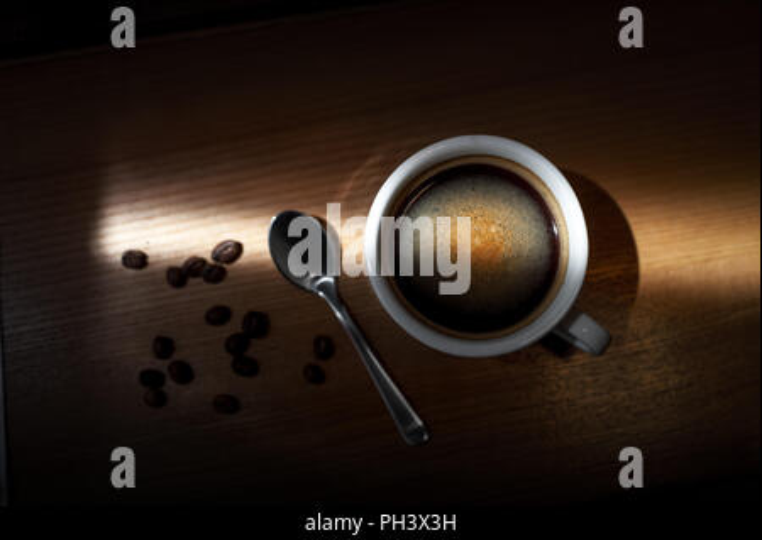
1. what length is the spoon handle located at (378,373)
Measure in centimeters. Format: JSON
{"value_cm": 7.6}
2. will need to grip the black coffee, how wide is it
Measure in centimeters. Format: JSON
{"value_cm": 6.7}
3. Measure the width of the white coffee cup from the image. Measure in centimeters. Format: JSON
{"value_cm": 8.3}
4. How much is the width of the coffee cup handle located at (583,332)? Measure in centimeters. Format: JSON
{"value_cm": 1.2}
